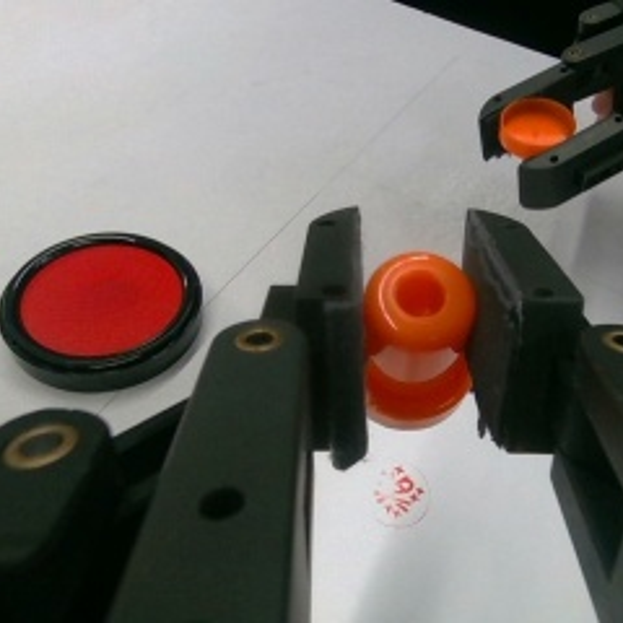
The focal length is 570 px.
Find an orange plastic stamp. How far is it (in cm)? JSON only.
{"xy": [416, 305], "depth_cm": 10.5}
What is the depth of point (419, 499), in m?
0.19
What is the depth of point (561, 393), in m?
0.08
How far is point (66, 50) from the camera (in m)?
0.34
